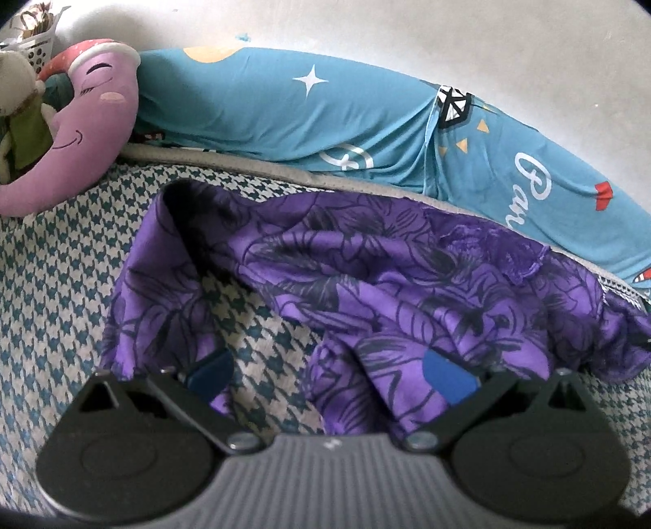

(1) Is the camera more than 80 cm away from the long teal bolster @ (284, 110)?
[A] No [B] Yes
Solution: A
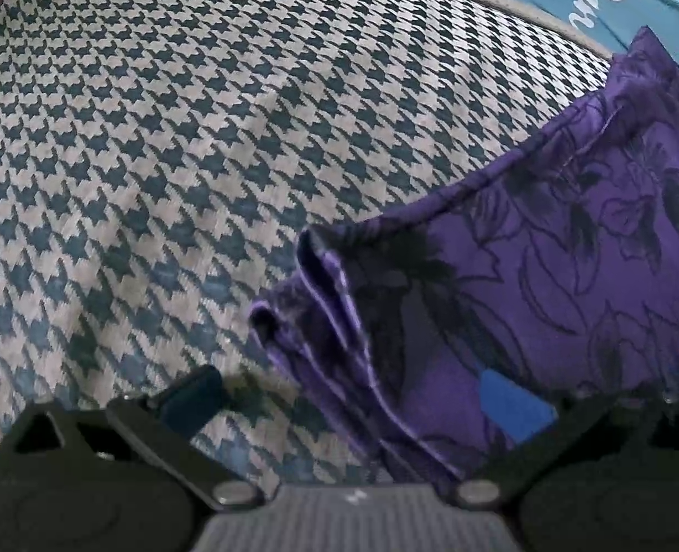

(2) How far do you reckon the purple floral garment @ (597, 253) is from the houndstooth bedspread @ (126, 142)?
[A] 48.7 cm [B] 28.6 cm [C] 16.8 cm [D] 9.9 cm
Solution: B
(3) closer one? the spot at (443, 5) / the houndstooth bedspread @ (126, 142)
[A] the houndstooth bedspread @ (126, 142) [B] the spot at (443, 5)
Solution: A
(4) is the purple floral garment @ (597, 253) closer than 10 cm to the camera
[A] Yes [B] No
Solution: B
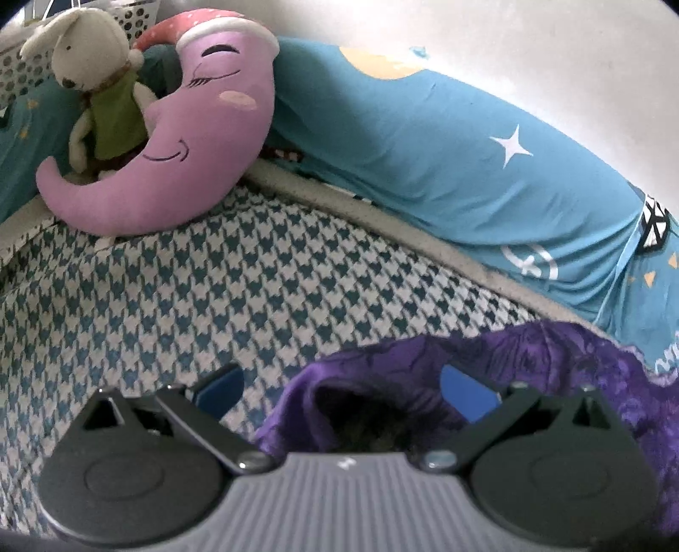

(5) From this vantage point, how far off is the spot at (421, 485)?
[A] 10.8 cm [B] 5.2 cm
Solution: B
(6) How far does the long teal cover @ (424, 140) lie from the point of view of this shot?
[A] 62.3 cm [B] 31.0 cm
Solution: B
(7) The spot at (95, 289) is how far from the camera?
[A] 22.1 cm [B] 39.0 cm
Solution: A
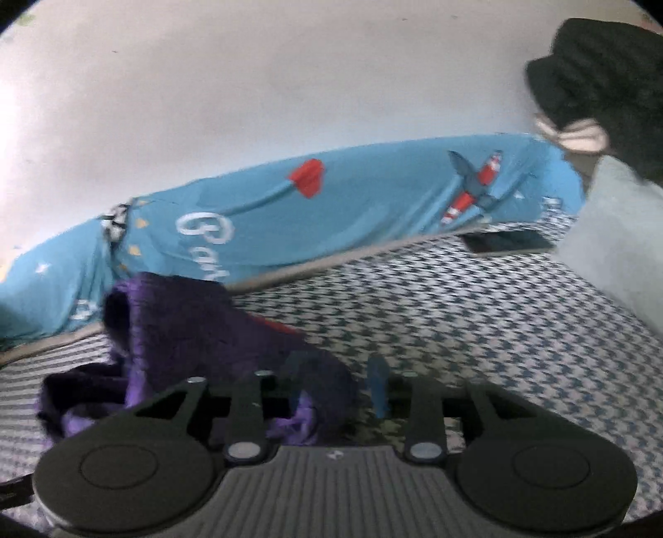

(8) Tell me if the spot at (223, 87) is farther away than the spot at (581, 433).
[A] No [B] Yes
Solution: B
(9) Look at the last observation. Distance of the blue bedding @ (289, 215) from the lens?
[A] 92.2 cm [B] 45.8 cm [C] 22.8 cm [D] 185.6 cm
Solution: B
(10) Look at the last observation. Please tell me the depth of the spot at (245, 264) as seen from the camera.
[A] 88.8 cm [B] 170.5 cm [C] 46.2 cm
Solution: C
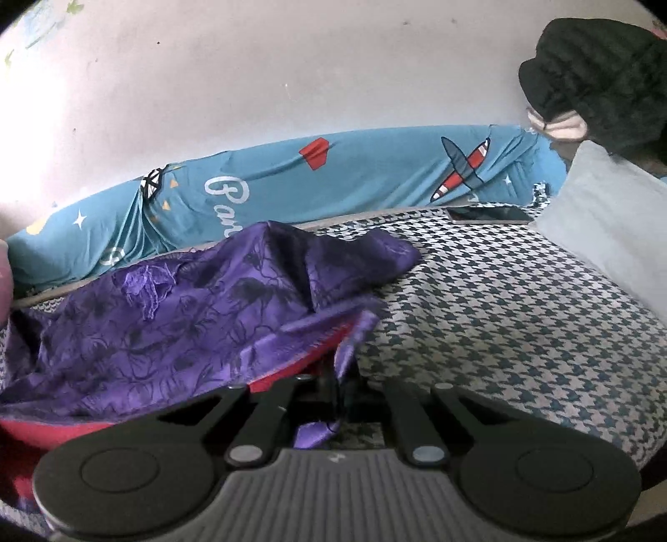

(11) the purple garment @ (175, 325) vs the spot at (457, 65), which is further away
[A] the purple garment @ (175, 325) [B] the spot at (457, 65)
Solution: B
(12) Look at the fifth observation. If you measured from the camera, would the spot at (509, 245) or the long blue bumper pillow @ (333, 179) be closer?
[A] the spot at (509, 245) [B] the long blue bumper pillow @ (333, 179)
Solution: A
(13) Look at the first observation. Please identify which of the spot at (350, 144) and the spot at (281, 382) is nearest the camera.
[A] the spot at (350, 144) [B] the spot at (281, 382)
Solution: B
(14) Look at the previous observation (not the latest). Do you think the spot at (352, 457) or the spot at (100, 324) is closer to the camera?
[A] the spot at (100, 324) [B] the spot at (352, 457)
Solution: B
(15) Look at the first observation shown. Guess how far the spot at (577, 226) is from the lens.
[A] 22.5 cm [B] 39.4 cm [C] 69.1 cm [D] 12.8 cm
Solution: B
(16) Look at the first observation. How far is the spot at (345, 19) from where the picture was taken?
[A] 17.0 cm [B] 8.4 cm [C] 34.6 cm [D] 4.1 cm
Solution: C
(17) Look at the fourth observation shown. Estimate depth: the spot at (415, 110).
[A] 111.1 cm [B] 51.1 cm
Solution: B
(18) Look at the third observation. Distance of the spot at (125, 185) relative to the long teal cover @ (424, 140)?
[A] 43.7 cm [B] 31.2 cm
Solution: B
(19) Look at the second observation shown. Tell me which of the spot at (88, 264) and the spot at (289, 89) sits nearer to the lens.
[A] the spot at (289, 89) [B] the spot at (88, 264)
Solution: B
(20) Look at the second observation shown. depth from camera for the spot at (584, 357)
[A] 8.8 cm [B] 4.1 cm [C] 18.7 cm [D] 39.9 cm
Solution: C
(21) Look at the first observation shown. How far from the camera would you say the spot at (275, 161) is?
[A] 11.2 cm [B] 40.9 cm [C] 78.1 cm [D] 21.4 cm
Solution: B
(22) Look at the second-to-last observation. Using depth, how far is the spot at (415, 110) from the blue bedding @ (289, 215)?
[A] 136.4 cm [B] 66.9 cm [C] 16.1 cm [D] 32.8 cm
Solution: D
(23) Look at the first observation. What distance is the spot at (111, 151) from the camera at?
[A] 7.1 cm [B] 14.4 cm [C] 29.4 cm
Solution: C
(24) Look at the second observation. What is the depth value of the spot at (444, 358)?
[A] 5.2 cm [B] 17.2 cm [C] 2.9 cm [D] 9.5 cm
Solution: B
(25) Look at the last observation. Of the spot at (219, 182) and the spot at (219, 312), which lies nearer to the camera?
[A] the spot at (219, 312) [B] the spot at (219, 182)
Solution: A
